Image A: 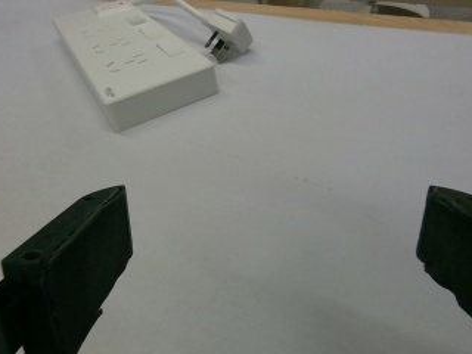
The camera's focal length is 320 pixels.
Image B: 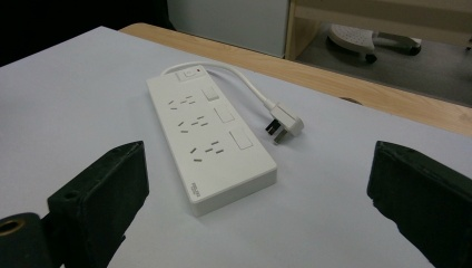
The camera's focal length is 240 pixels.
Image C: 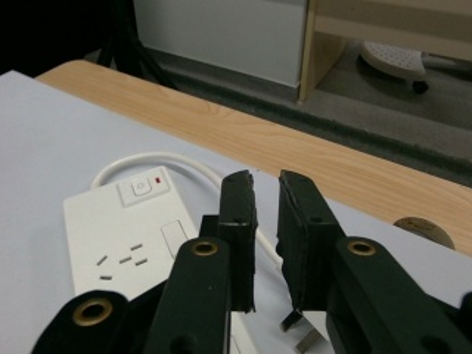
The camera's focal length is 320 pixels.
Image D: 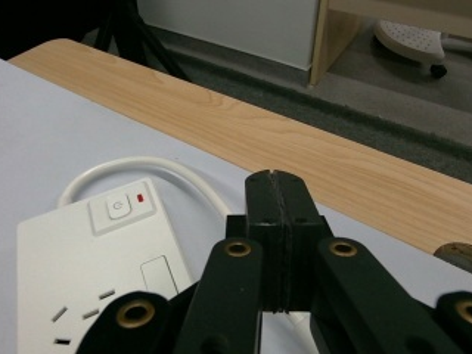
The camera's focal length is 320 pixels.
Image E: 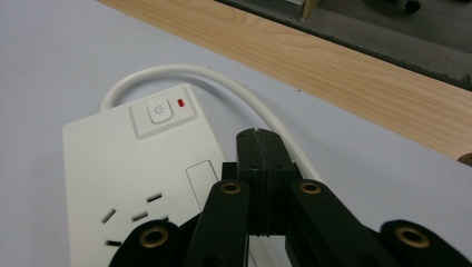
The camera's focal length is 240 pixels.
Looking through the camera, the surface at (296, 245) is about 2.8 inches away.
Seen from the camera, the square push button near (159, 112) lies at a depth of 5.8 inches.
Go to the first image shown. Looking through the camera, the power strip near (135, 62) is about 10.0 inches away.
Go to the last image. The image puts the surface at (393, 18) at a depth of 49.7 inches.
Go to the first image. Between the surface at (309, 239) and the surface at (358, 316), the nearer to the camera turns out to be the surface at (358, 316).
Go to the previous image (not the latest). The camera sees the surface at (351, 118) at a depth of 49.7 inches.
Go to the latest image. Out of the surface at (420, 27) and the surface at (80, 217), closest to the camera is the surface at (80, 217).
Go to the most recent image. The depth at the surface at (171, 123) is 5.7 inches.
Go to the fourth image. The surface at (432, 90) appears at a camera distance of 53.4 inches.
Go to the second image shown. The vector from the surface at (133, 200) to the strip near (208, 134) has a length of 6.9 inches.
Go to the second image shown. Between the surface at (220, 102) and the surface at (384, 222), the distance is 8.1 inches.
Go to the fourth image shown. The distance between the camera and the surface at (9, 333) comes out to 7.0 inches.
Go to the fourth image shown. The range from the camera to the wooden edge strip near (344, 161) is 11.0 inches.
